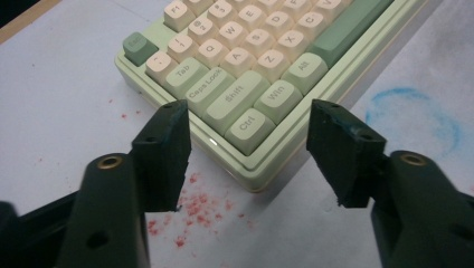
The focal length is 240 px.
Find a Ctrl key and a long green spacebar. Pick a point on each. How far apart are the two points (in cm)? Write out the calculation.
Ctrl key: at (252, 126), depth ~ 12.3 cm
Long green spacebar: at (341, 35), depth ~ 14.0 cm
Offset in the image plane ~ 7.6 cm
Depth offset = 14.0 - 12.3 = 1.7 cm
Total distance = sqrt(offset in the image plane**2 + depth offset**2) = sqrt(7.6**2 + 1.7**2) = 7.8 cm
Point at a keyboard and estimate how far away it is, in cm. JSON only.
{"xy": [247, 57], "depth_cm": 14.5}
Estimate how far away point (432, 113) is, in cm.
13.5
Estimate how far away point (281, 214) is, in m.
0.13
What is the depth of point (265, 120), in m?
0.12
